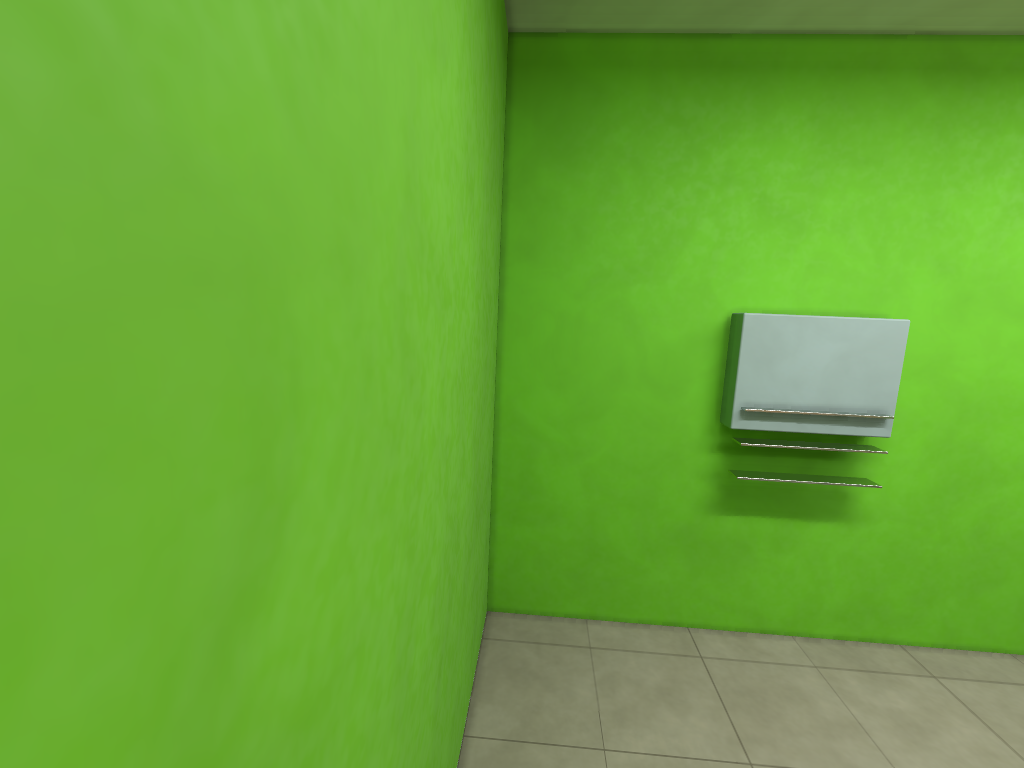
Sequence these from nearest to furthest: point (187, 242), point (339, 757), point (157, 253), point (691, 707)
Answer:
point (157, 253), point (187, 242), point (339, 757), point (691, 707)

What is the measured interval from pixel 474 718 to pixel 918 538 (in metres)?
2.561

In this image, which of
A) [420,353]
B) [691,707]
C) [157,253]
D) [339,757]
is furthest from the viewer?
[691,707]

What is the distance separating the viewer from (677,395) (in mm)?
2529

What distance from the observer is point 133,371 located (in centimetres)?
28.3

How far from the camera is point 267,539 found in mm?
435

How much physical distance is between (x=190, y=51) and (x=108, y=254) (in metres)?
0.162

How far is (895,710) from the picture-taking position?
2.196m

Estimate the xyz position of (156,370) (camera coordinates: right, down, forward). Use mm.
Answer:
(-232, -9, 300)

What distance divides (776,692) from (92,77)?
305.3cm

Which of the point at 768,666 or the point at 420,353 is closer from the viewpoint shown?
the point at 420,353

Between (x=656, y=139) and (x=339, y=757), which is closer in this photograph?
(x=339, y=757)

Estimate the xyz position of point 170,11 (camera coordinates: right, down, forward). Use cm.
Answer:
(-22.0, -24.0, 29.6)

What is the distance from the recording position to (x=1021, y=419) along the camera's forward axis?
2427mm

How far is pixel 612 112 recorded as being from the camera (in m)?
2.341

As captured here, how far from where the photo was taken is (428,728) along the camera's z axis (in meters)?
1.232

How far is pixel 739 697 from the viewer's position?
7.326 feet

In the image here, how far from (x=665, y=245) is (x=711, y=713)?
2281 millimetres

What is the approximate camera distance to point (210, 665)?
0.365 meters

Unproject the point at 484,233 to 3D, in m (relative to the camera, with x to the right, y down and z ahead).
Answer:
(-0.109, -0.599, 1.827)

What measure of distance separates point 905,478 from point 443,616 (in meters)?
2.625

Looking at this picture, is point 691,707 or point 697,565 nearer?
point 691,707

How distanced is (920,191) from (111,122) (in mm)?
3160
